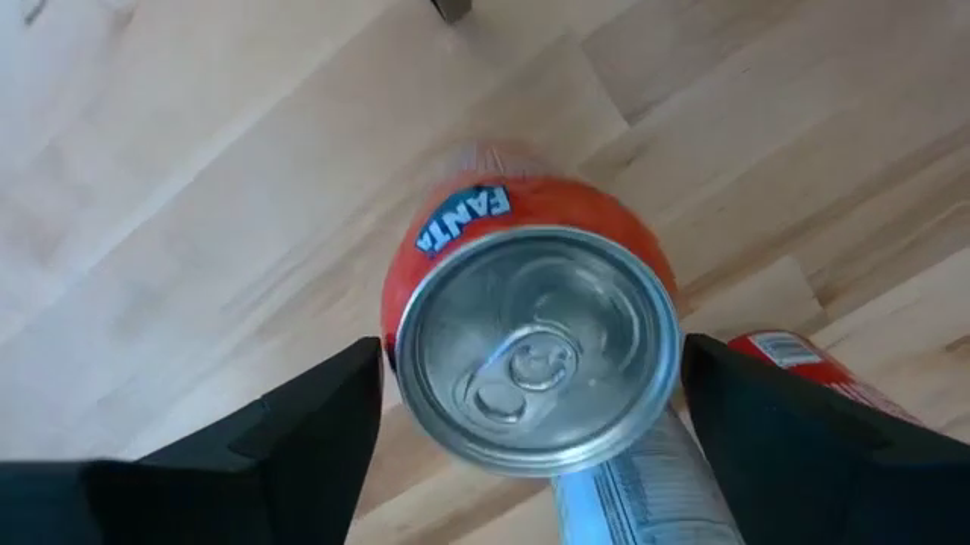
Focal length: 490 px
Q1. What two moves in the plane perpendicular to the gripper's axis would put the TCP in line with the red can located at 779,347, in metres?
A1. 0.11 meters to the right; 0.04 meters down

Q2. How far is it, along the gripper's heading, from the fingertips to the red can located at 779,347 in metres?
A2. ~0.09 meters

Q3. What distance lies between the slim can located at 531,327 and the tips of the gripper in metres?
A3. ~0.02 meters

